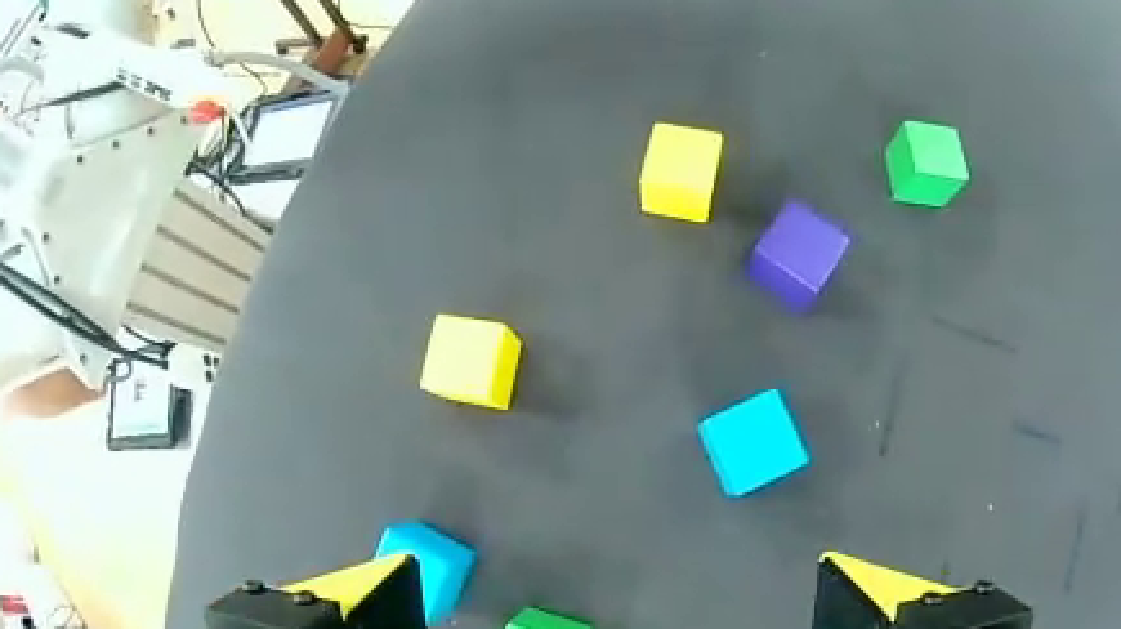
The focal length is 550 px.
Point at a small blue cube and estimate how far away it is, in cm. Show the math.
Position in the image: (756, 447)
Endpoints: (713, 461), (795, 424)
Apparent size = sqrt((795 - 713)^2 + (461 - 424)^2) = 90 px
Physical size: about 3.2 cm
Distance from the camera = focal length * physical size / apparent size = 550 * 3.2 / 90 = 19.6 cm
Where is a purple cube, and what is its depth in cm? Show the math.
Position in the image: (795, 259)
Endpoints: (764, 233), (828, 276)
Apparent size = sqrt((828 - 764)^2 + (276 - 233)^2) = 77 px
Physical size: about 3.0 cm
Distance from the camera = focal length * physical size / apparent size = 550 * 3.0 / 77 = 21.4 cm
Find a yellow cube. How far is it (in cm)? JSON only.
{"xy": [681, 158], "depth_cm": 21.2}
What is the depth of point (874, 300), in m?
0.227
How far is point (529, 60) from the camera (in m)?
0.263
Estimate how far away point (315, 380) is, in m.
0.234
